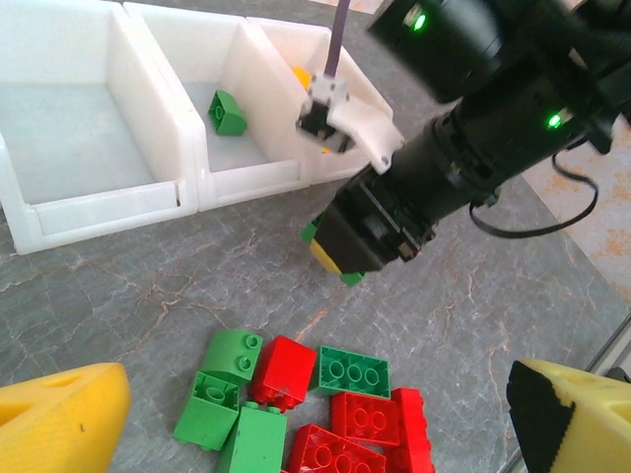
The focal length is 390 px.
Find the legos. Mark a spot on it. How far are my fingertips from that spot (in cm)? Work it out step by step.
Where the fingertips would meet: pixel (315, 380), depth ≈ 9.4 cm
Legos: pixel (375, 419), depth ≈ 29.3 cm
Forward = object depth - fingertip depth = 29.3 - 9.4 = 19.9 cm
Right of the fingertips ≈ 4.8 cm
Down from the fingertips ≈ 10.3 cm
Straight-line distance = √(forward² + right² + down²) = √(19.9² + 4.8² + 10.3²) = 22.9 cm
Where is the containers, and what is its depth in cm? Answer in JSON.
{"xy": [100, 211], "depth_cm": 25.8}
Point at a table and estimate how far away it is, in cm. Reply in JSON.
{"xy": [119, 297], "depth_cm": 27.3}
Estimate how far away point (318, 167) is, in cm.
38.3
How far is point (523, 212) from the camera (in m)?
0.62
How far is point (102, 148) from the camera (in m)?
0.33
